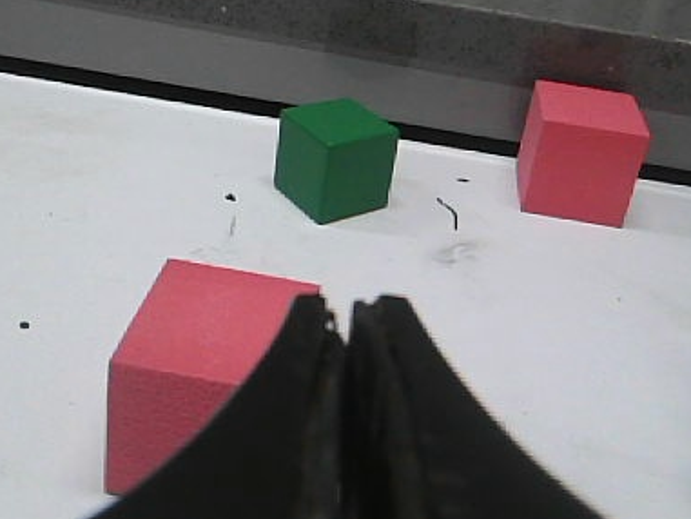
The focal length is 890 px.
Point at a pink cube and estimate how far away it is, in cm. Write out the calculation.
Location: (586, 135)
Edge pixels: (571, 219), (593, 90)
Apparent span = sqrt((593 - 571)**2 + (219 - 90)**2) = 131 px
Actual span ~ 7.9 cm
Distance = focal length * actual span / apparent span = 890 * 7.9 / 131 = 53.7 cm
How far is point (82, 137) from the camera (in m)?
0.53
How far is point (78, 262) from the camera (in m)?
0.42
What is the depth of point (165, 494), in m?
0.07
